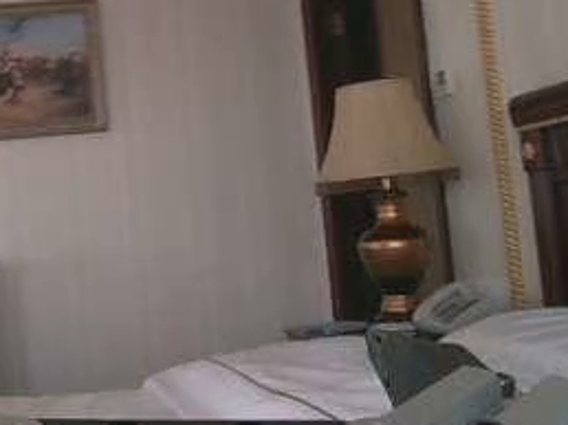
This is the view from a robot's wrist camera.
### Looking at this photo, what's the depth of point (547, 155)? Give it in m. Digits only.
2.23

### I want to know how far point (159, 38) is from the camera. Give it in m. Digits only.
3.82

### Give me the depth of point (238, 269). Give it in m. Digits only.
3.89

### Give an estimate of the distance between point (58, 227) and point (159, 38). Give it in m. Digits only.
0.97

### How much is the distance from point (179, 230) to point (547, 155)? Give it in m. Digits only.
1.94

